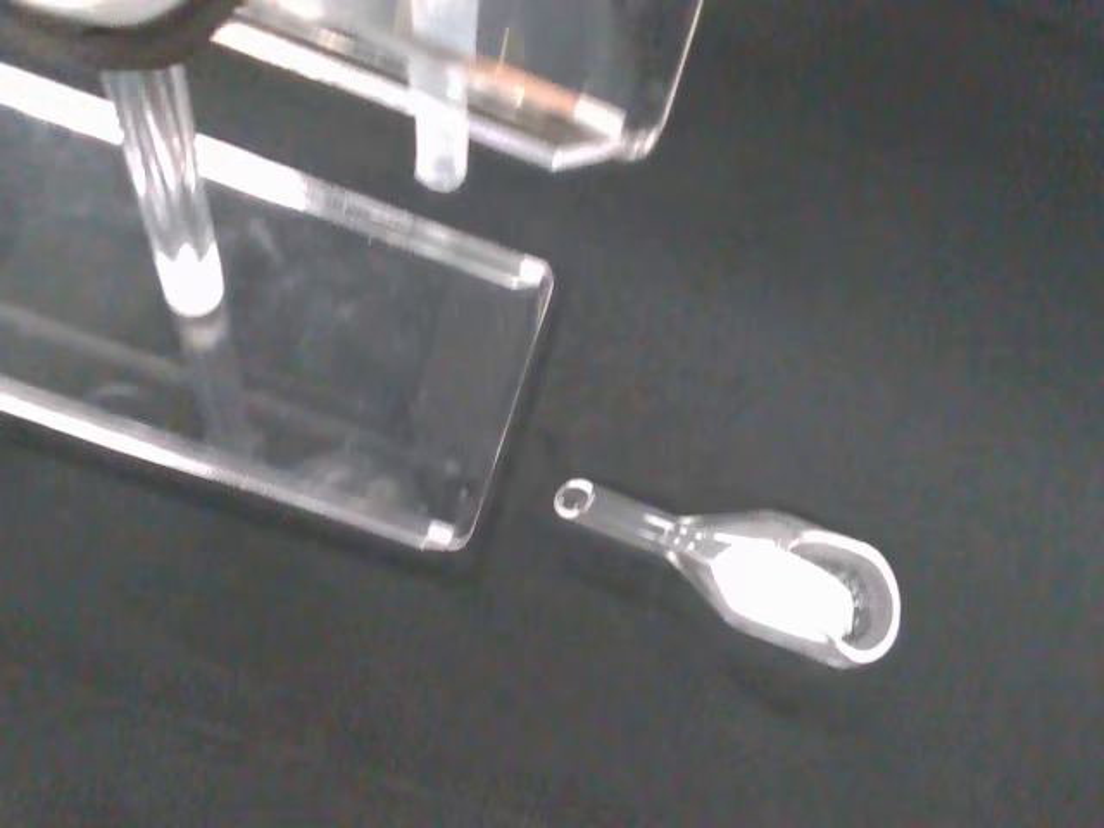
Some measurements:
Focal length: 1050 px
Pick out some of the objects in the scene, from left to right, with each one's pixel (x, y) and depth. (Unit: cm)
1. clear glass tube: [154, 112]; 23.4 cm
2. clear acrylic tray: [363, 361]; 32.1 cm
3. clear glass tube: [794, 583]; 31.6 cm

